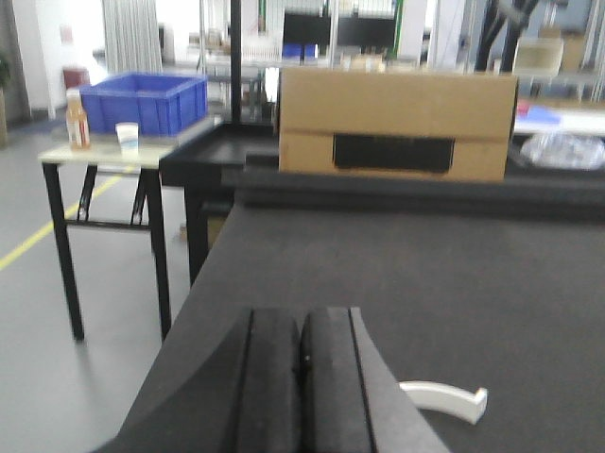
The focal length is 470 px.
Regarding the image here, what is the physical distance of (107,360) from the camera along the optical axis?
1591 millimetres

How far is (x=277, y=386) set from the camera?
0.269 feet

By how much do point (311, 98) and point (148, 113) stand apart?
30.54 inches

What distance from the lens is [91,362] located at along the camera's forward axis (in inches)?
62.17

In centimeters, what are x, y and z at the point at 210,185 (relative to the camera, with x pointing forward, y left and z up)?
(137.5, 23.8, 6.0)

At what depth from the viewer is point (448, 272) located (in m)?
0.746

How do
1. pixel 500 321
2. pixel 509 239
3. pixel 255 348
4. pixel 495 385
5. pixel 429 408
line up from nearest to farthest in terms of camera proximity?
pixel 255 348 < pixel 429 408 < pixel 495 385 < pixel 500 321 < pixel 509 239

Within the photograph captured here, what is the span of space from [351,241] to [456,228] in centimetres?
22.1

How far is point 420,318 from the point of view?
0.627 m

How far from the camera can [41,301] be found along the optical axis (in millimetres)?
1904

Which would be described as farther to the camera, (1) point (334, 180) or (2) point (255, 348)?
(1) point (334, 180)

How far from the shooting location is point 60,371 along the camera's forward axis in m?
1.543

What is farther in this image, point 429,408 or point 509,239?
point 509,239

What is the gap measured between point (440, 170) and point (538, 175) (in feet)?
1.243

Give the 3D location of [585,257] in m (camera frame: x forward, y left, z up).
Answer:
(0.806, -0.506, -0.088)

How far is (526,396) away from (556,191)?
0.560m

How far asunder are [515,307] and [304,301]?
29.6cm

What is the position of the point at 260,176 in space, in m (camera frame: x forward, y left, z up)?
(0.948, 0.062, 0.061)

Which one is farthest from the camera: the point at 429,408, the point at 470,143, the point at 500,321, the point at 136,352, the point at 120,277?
the point at 120,277

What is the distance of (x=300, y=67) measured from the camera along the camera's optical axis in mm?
921

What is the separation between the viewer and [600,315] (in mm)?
647

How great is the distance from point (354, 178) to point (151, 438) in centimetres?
89.2

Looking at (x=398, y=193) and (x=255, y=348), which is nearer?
(x=255, y=348)
